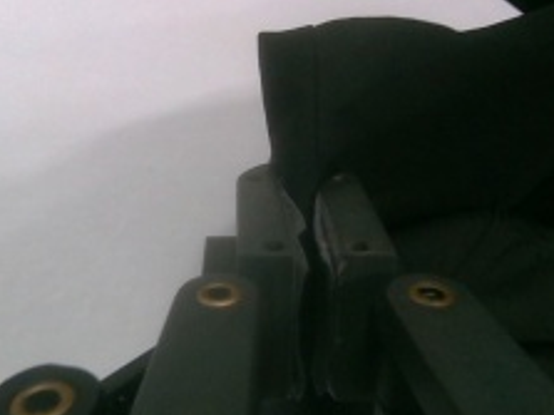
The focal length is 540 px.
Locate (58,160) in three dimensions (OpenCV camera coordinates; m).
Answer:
(-0.088, -0.019, 0.210)

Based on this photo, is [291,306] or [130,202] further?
[130,202]

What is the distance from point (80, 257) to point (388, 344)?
5.65 inches

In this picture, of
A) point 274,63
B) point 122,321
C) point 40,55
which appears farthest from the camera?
point 40,55

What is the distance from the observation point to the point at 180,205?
22.1 centimetres

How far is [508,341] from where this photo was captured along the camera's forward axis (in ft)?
0.216

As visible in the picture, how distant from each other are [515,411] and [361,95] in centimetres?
11.2

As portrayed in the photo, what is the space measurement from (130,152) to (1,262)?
72 millimetres

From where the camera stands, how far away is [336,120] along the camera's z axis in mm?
147

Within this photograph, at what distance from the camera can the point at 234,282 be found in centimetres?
7.7

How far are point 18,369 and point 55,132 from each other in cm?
10.0

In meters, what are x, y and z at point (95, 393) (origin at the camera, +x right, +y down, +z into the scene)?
(-0.020, 0.020, 0.058)

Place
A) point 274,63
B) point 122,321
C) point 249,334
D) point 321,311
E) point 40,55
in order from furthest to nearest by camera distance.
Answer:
1. point 40,55
2. point 122,321
3. point 274,63
4. point 321,311
5. point 249,334

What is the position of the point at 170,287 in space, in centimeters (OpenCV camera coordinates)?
(-3.9, 2.9, 19.6)

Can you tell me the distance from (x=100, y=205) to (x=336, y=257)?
14.6cm

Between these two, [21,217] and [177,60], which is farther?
[177,60]

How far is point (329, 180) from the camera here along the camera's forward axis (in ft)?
0.392

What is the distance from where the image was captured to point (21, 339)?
164 mm

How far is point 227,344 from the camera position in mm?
64

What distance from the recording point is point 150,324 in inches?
7.27

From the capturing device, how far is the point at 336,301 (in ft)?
0.264

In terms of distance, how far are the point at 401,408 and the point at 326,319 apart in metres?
0.017

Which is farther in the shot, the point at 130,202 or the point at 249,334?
the point at 130,202
